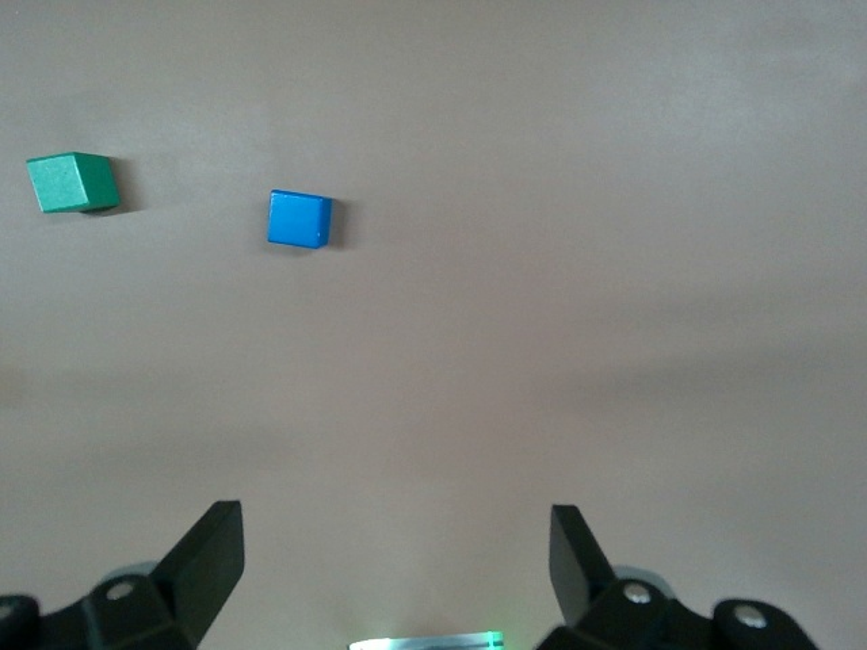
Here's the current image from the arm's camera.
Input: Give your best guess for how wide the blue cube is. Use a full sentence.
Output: Edge to edge, the blue cube spans 6 centimetres.
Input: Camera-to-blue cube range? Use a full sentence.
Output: The depth of the blue cube is 50 centimetres.
